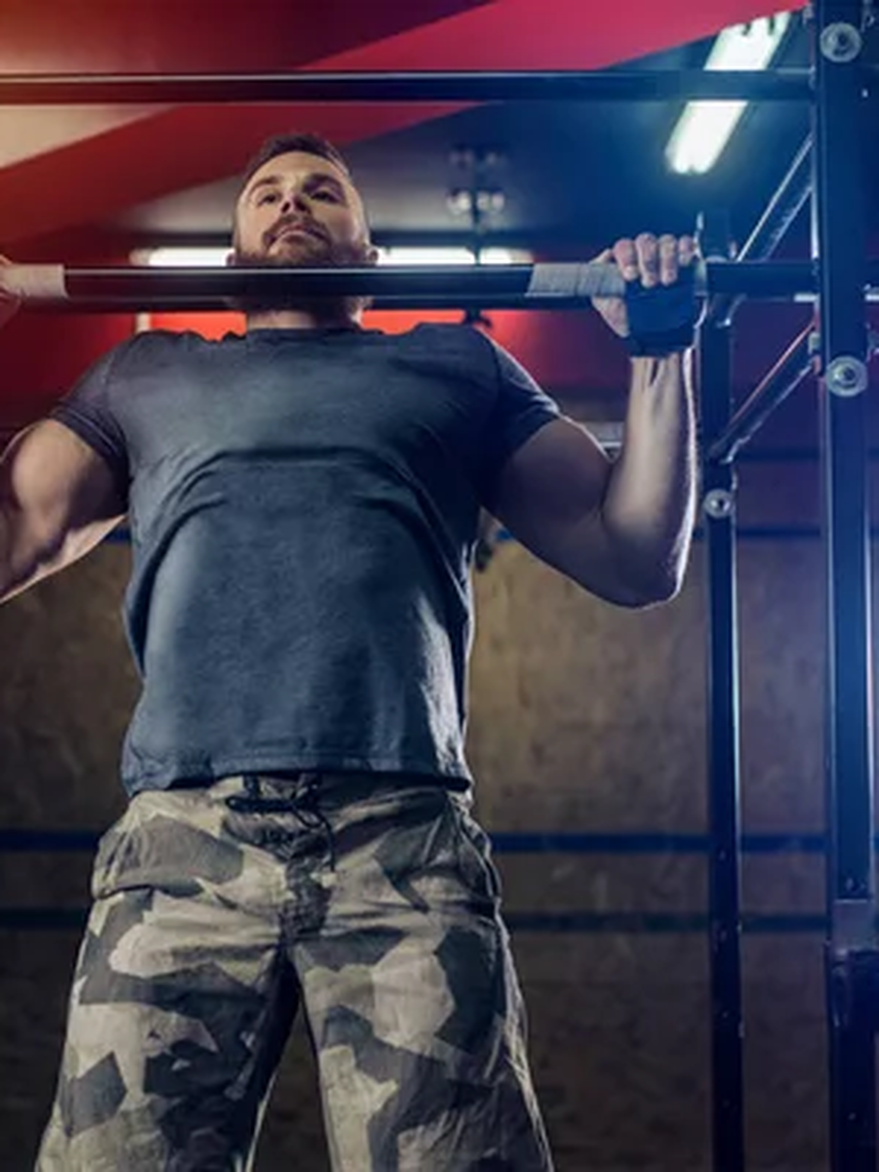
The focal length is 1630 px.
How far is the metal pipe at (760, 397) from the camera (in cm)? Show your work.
Edges: (819, 333), (712, 461)
Physical size ~ 23.7 cm
Apparent size = sqrt((819 - 712)**2 + (461 - 333)**2) = 167 px
Distance from the camera = focal length * physical size / apparent size = 1630 * 23.7 / 167 = 231.3 cm
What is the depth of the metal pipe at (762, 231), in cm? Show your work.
Edges: (813, 155), (715, 323)
Physical size ~ 29.1 cm
Apparent size = sqrt((813 - 715)**2 + (323 - 155)**2) = 194 px
Distance from the camera = focal length * physical size / apparent size = 1630 * 29.1 / 194 = 244.5 cm
